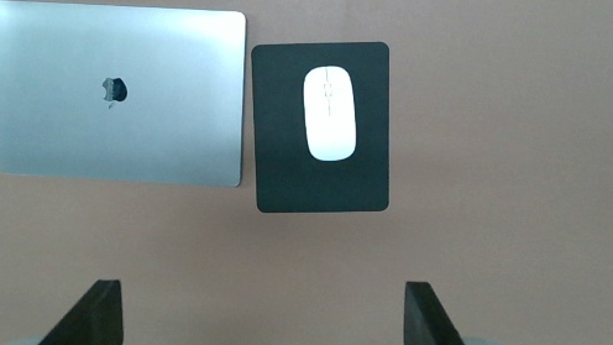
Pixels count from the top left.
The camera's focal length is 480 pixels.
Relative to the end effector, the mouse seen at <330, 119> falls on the right.
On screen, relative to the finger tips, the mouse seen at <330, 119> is higher.
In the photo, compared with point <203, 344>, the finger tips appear higher.
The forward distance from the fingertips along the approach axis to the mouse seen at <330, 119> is 41.6 centimeters.
